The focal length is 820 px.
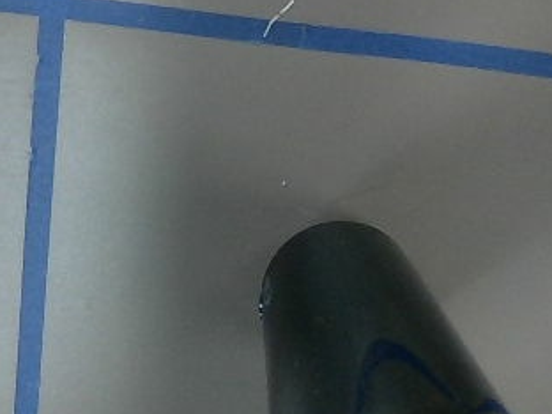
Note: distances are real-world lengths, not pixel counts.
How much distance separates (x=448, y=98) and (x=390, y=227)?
0.196ft

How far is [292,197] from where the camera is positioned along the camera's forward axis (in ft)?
1.12

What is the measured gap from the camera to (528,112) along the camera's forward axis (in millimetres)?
335

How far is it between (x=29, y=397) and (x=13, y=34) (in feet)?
0.51

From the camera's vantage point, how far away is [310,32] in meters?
0.33

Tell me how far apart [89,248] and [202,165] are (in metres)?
0.06

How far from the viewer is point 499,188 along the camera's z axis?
34.3 cm

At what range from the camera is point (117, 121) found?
1.098 ft

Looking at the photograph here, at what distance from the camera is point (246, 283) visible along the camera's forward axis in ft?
1.16

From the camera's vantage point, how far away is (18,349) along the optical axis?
0.36 m

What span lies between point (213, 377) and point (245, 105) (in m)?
0.12

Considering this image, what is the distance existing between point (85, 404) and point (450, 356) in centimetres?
20.1

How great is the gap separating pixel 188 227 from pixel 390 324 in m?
0.14

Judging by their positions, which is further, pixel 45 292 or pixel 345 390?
pixel 45 292

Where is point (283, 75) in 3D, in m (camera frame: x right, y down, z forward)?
(0.003, -0.054, 0.331)

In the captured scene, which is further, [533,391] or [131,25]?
[533,391]

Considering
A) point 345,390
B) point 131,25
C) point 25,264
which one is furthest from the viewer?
point 25,264

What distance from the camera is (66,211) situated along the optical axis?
0.34m

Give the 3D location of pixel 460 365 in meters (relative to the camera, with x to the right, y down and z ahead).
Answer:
(0.048, 0.041, 0.213)

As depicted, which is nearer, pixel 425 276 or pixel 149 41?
pixel 149 41

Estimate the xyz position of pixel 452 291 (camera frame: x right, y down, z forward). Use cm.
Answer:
(7.6, 3.6, 35.4)

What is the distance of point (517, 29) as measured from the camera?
1.072 feet

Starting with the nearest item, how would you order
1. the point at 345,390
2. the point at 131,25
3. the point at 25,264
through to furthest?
the point at 345,390 → the point at 131,25 → the point at 25,264
